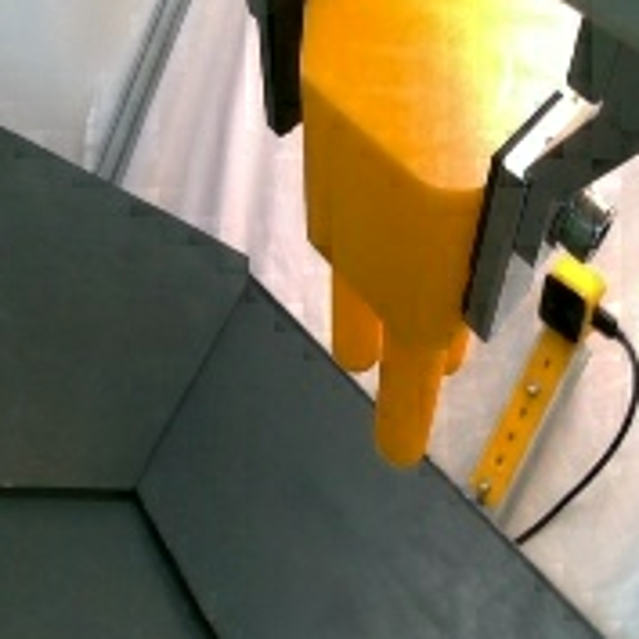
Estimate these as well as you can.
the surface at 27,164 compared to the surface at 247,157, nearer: The surface at 27,164
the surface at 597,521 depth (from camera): 49.1 cm
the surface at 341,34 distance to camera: 13.1 cm
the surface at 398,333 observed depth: 13.1 cm
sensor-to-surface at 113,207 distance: 51.6 cm
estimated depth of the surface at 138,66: 99.1 cm
